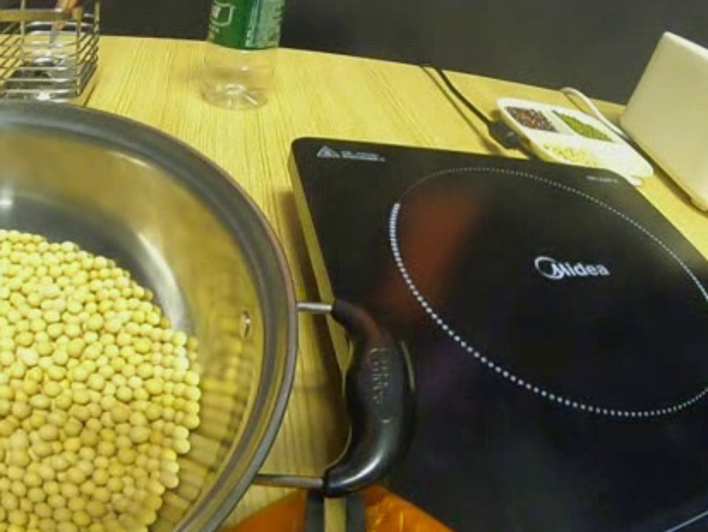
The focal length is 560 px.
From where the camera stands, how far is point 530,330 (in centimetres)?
23.0

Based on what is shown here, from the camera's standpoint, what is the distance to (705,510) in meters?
0.16

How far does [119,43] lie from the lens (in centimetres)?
53.4

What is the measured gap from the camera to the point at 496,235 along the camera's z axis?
11.16 inches

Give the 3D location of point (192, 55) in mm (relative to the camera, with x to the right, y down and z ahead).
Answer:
(-176, -260, 541)

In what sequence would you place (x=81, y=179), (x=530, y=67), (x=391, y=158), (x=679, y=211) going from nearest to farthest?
(x=81, y=179)
(x=391, y=158)
(x=679, y=211)
(x=530, y=67)

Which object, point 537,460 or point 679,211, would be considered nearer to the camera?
point 537,460

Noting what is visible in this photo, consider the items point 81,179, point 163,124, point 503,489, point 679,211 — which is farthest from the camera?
point 679,211

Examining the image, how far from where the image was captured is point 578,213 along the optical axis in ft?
1.07

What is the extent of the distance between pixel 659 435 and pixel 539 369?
6.3 centimetres

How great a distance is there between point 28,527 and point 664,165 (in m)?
0.66

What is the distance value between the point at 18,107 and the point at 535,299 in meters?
0.27

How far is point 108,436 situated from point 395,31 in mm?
700

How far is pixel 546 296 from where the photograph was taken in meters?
0.25

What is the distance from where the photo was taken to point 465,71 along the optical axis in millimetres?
767

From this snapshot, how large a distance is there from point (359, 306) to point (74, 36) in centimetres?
33.3

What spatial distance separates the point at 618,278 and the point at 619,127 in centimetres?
46.2

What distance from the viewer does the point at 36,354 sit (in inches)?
7.61

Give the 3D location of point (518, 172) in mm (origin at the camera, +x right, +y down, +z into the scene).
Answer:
(111, -70, 352)

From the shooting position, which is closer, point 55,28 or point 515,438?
point 515,438

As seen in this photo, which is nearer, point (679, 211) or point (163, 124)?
point (163, 124)

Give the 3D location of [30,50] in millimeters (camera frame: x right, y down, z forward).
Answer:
(-255, -189, 347)

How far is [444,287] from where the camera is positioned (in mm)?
240
